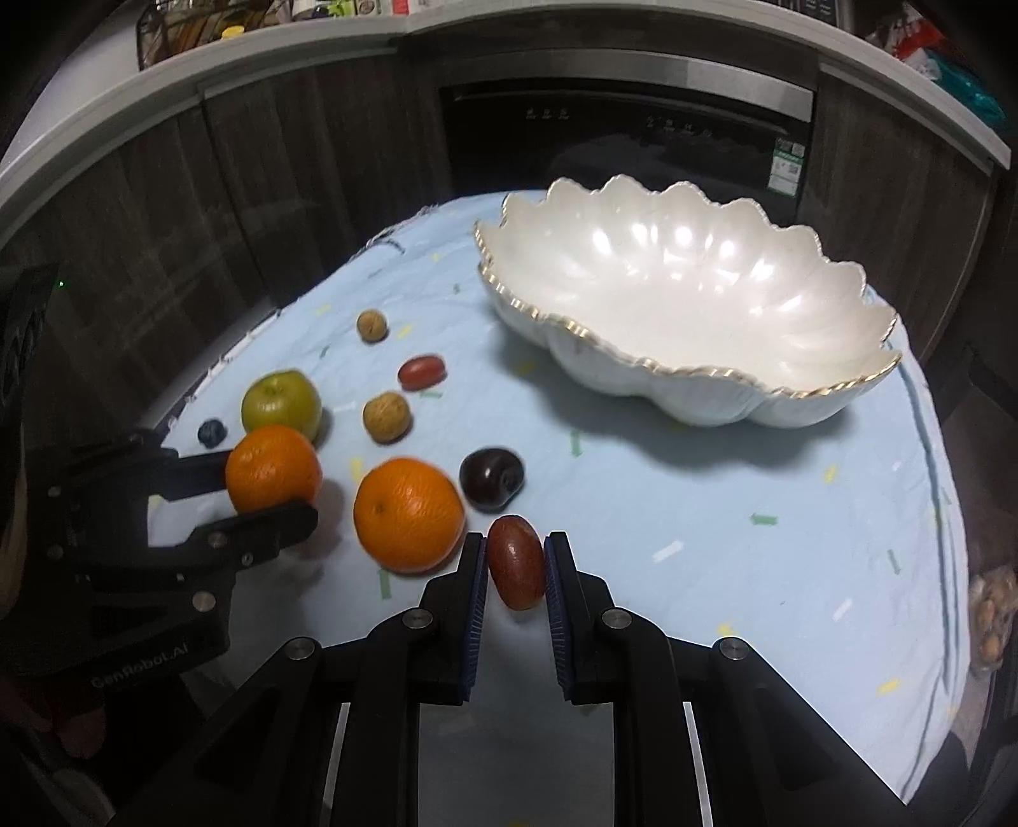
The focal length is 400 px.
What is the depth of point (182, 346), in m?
0.35
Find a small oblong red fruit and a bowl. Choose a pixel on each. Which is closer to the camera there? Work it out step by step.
Small oblong red fruit: at (422, 371), depth ≈ 22.2 cm
Bowl: at (680, 299), depth ≈ 26.5 cm
Comparison: 22.2 < 26.5
Closer: small oblong red fruit
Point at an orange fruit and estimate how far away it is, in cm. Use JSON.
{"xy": [408, 509], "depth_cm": 13.7}
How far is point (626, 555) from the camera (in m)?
0.15
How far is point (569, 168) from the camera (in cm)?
50.8
